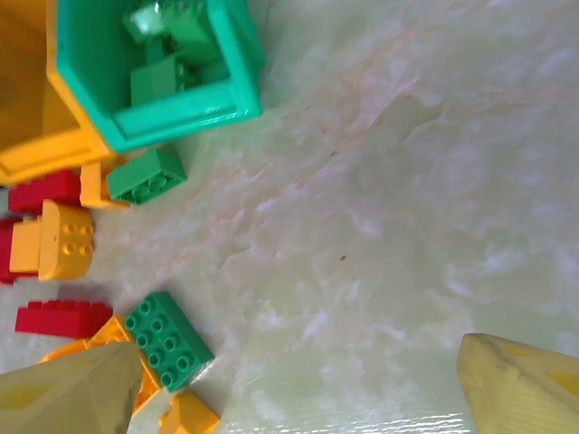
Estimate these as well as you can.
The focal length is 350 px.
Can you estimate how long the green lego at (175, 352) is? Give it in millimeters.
63 millimeters

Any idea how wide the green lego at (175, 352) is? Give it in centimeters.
3.5 centimeters

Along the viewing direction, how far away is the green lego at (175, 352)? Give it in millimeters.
238 millimeters

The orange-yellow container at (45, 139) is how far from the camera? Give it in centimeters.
27.0 centimeters

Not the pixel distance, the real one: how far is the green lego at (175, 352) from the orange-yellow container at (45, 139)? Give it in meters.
0.191 meters

